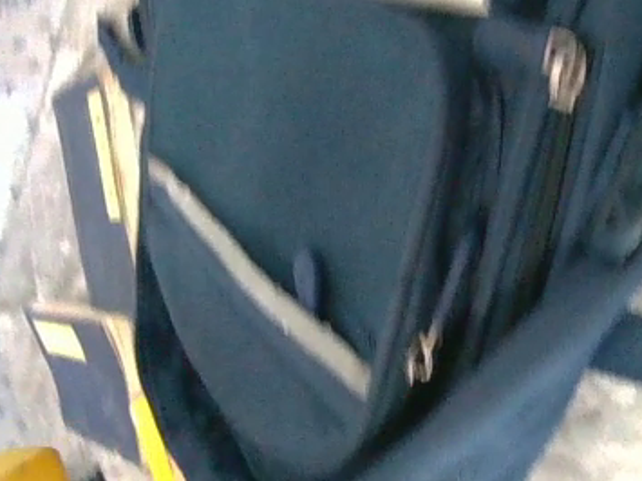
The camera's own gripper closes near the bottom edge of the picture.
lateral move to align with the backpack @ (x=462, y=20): Right 15 mm.
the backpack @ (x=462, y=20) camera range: 194 mm.
